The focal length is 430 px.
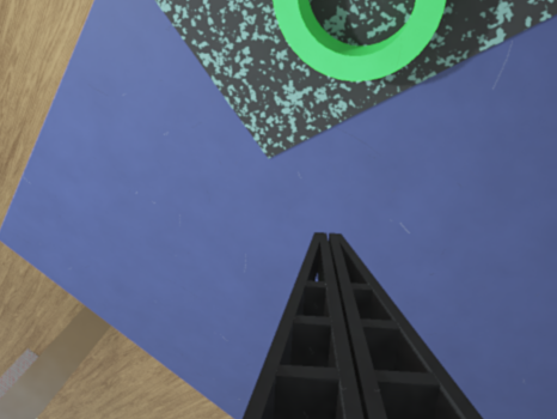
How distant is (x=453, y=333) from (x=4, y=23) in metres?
1.652

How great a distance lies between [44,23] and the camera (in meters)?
1.382

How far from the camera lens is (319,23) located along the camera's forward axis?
308mm

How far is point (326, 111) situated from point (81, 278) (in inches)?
18.28

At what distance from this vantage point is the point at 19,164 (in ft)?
6.077

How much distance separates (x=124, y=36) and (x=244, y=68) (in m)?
0.113

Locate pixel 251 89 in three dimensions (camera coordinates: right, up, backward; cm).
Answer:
(-2.2, 10.0, -35.8)

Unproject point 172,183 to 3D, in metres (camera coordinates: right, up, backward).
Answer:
(-0.111, 0.027, -0.457)

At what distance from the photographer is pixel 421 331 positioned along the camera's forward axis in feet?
1.505

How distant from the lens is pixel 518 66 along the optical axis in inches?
11.11

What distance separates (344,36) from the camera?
0.307 metres

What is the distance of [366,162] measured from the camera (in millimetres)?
363

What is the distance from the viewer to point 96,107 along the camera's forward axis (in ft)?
1.413

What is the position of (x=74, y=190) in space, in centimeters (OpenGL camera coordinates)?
(-24.2, 2.2, -52.0)

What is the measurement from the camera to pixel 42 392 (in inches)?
78.40
